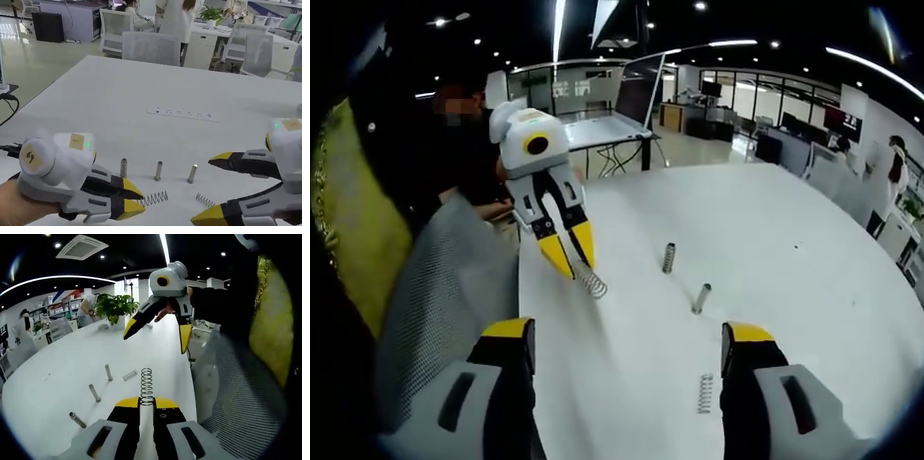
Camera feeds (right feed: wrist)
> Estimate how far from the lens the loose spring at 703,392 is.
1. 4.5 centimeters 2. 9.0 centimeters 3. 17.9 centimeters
3
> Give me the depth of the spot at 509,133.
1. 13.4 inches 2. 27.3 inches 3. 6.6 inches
3
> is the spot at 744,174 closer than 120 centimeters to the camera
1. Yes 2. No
1
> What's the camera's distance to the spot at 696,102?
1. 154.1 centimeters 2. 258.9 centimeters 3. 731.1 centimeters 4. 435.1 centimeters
4
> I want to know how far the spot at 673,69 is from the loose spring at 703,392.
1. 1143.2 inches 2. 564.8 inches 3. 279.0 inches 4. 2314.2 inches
3
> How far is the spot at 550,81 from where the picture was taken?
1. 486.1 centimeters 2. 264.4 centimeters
1
